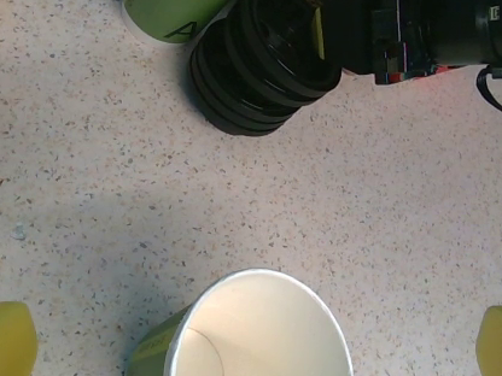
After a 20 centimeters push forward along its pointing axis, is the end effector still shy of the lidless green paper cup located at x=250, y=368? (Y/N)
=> N
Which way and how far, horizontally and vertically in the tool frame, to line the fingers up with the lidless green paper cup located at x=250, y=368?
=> left by 0.2 centimeters; down by 15.7 centimeters
